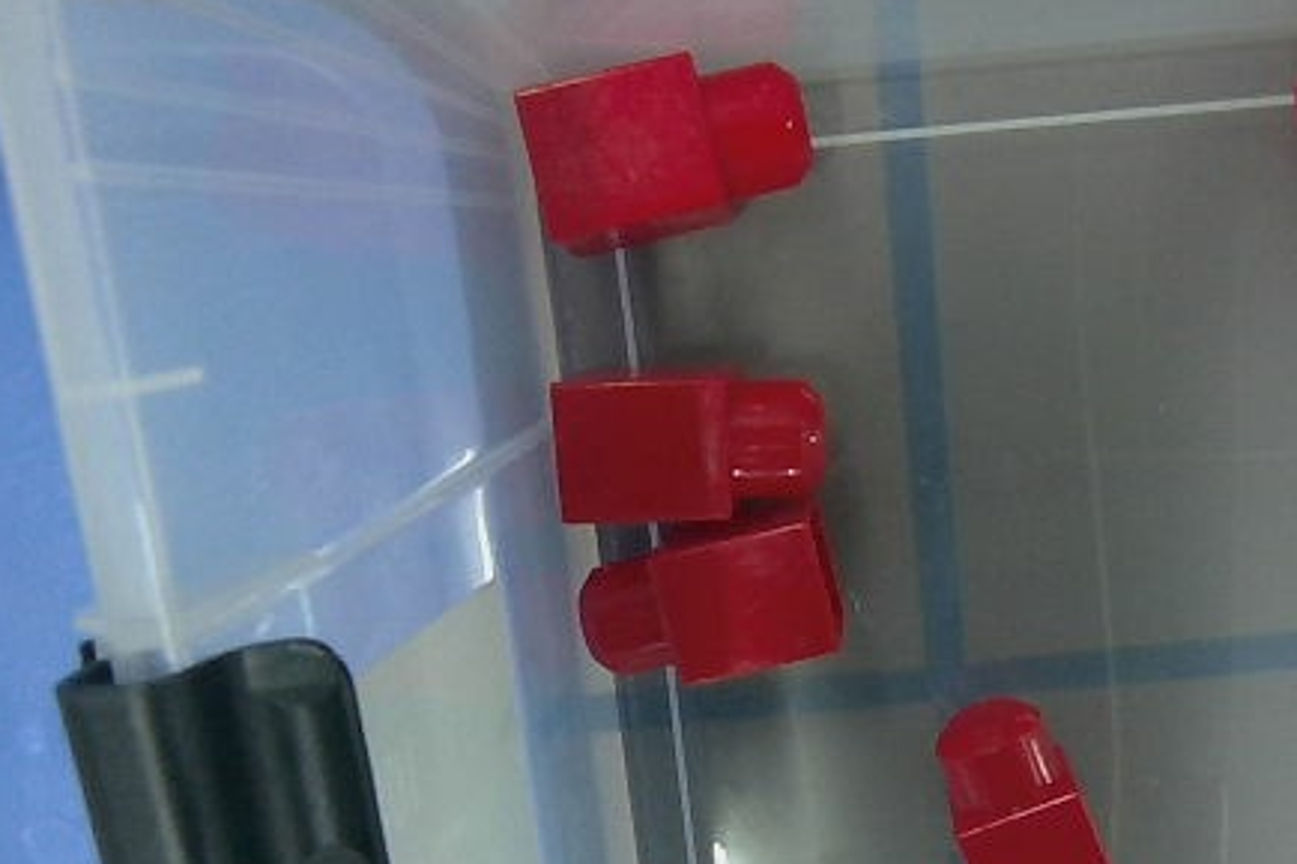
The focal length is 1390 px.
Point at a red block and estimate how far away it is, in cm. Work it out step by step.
Location: (1026, 835)
Edges: (964, 851), (1083, 804)
Span in the image = sqrt((1083 - 964)^2 + (851 - 804)^2) = 128 px
Actual span: about 2.9 cm
Depth = focal length * actual span / span in the image = 1390 * 2.9 / 128 = 31.5 cm
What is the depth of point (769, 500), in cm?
31.7
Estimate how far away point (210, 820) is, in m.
0.17
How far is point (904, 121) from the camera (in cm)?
31.8
